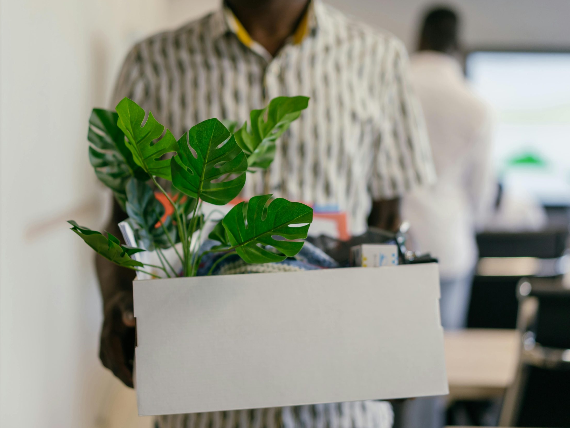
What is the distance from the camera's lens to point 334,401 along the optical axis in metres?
0.48

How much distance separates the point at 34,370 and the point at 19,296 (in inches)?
7.5

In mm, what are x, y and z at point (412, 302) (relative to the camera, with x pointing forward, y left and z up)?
(484, -103, -72)

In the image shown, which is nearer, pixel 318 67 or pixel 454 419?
pixel 318 67

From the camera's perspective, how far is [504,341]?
154 cm

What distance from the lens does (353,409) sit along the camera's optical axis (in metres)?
0.80

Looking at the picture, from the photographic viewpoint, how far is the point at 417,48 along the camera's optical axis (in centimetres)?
216

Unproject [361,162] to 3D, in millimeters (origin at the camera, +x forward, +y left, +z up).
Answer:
(907, -116, 77)

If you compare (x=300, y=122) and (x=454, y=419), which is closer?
(x=300, y=122)

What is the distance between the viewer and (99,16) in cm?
169

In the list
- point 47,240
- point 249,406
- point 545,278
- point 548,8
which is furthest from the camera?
point 548,8

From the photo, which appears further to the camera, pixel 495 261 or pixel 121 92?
pixel 495 261

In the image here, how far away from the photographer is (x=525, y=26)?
3.89 metres

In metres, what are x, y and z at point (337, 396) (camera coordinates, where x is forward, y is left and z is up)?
(0.48, -0.04, -0.15)

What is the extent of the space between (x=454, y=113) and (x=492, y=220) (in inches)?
43.6

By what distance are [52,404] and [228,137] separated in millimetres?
989

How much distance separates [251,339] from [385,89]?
54cm

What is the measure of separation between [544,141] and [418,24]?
106 cm

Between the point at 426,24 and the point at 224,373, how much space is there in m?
1.87

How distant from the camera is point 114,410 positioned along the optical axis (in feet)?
6.23

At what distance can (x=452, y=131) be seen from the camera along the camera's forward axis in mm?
1842

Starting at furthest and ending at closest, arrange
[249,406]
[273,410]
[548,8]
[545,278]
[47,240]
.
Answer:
[548,8] → [545,278] → [47,240] → [273,410] → [249,406]

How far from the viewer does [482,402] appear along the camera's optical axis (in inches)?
72.5
